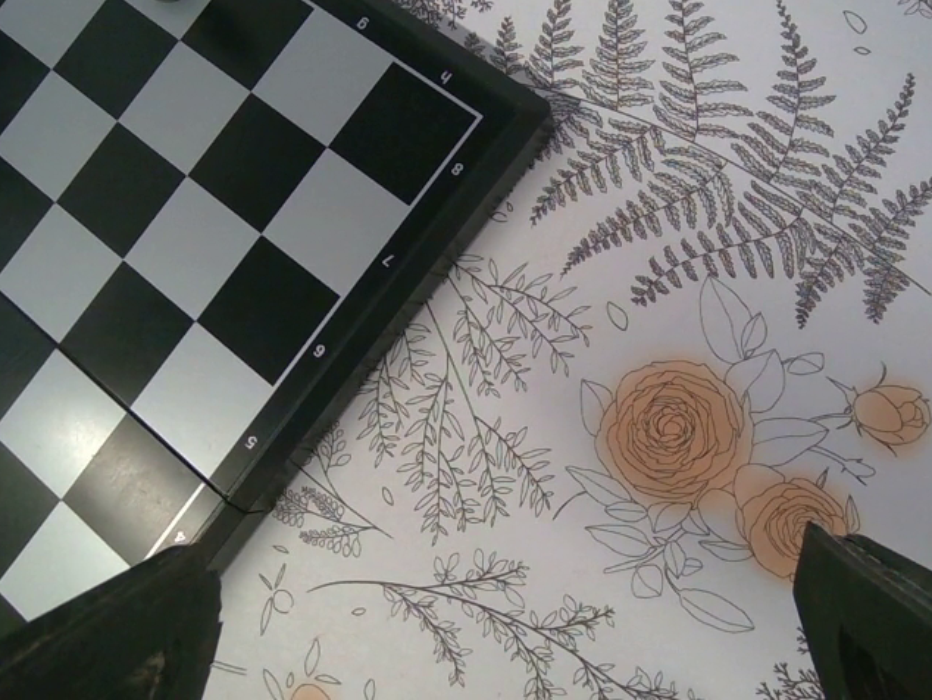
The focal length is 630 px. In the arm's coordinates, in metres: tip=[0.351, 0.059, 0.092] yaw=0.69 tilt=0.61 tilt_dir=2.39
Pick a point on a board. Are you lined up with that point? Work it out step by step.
Board: pixel (194, 174)
Going straight down, the gripper lands at: (551, 522)
Error right in the picture: about -0.103 m
Error up in the picture: about 0.103 m
Picture right, in the arm's axes = (cos(yaw), sin(yaw)) = (cos(0.69), sin(0.69)) = (0.771, 0.637)
Picture up, in the arm's axes = (-sin(yaw), cos(yaw)) = (-0.637, 0.771)
Move = error right * picture right + error up * picture up = -0.103 * (0.771, 0.637) + 0.103 * (-0.637, 0.771) = (-0.145, 0.014) m
Target = tip + move = (0.351, 0.059) + (-0.145, 0.014) = (0.206, 0.073) m
Distance to move = sqrt((-0.145)^2 + 0.014^2) = 0.146 m
Lined up (within 0.02 m)? 0.146 >= 0.02, so no
